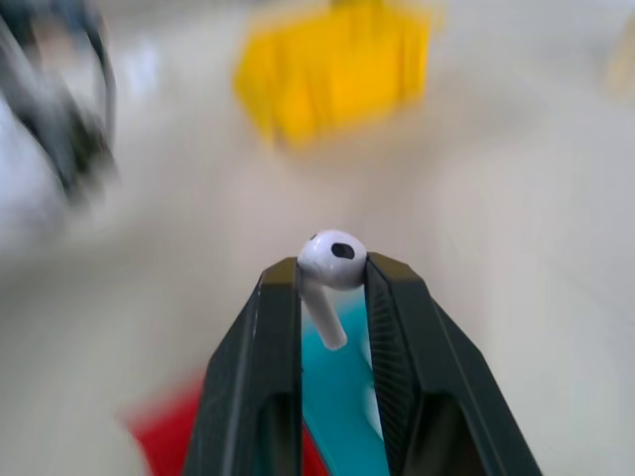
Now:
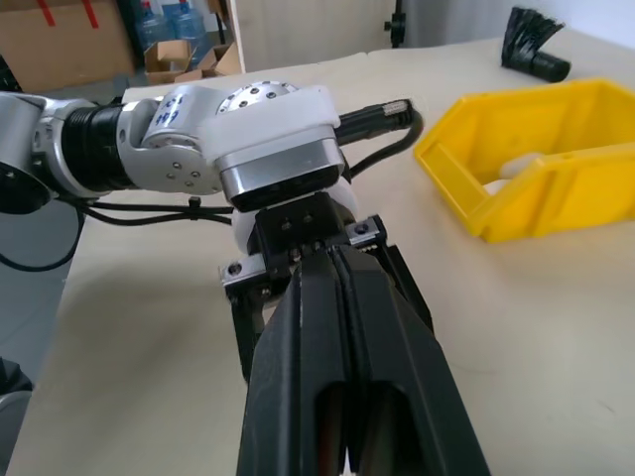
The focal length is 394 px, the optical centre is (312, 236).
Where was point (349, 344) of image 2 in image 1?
on the gripper
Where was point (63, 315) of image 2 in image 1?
out of view
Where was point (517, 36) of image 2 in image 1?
out of view
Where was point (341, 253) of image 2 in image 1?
on the gripper
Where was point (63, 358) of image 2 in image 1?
out of view
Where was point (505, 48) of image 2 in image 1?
out of view
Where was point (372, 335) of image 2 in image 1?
on the gripper
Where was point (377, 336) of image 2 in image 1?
on the gripper
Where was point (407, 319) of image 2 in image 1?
on the gripper
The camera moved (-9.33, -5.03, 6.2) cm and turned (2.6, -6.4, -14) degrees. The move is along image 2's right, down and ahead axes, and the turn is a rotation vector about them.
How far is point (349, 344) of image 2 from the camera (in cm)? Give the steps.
Same point in image 1: it moves with the camera, so can't triangulate
Estimated depth ≈ 6.4 cm
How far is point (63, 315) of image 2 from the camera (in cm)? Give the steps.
Same point in image 1: out of view, so can't triangulate
Estimated depth ≈ 28.0 cm
